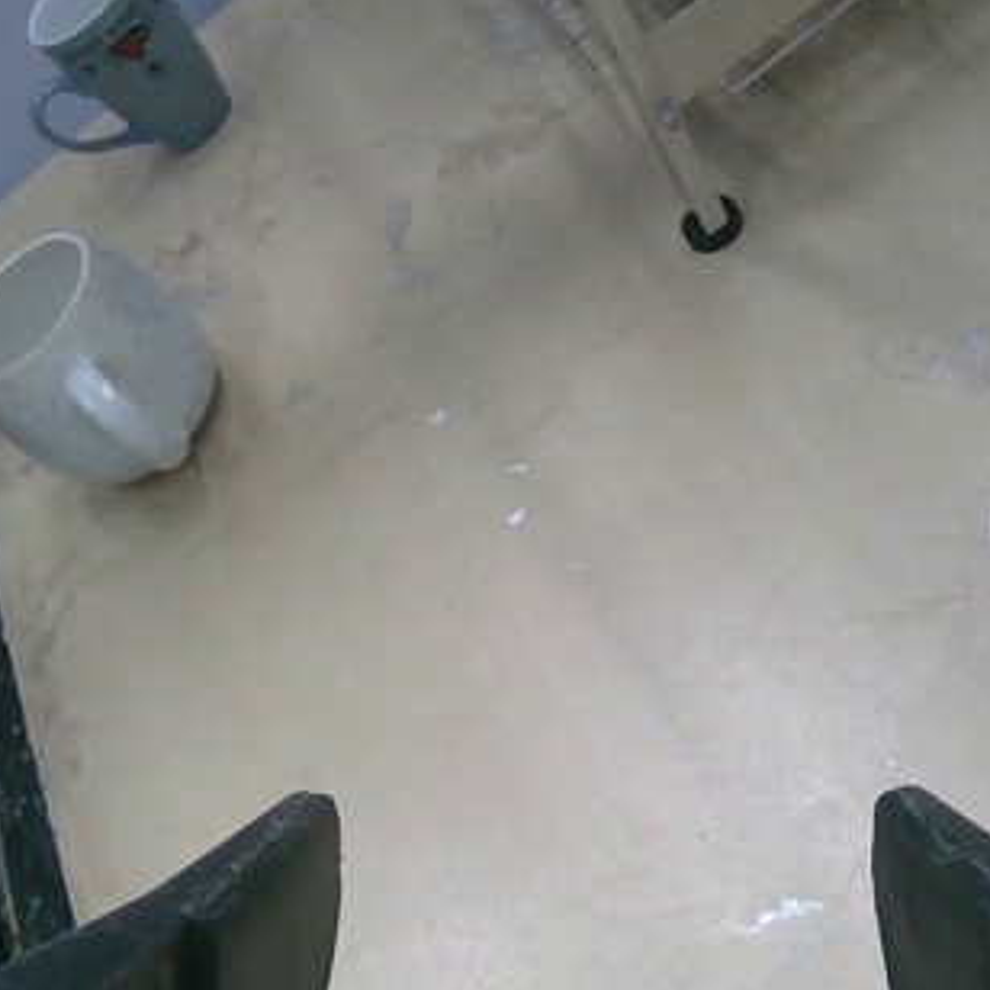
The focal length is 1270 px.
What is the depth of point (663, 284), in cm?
49.0
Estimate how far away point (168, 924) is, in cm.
10.2
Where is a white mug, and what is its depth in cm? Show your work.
Location: (81, 355)
Edges: (30, 450), (147, 274)
Apparent size = sqrt((147 - 30)**2 + (450 - 274)**2) = 211 px
Physical size ~ 9.0 cm
Distance = focal length * physical size / apparent size = 1270 * 9.0 / 211 = 54.2 cm
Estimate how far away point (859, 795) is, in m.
0.369
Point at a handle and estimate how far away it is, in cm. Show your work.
Location: (159, 445)
Edges: (65, 368), (180, 461)
Apparent size = sqrt((180 - 65)**2 + (461 - 368)**2) = 148 px
Physical size ~ 5.7 cm
Distance = focal length * physical size / apparent size = 1270 * 5.7 / 148 = 48.9 cm
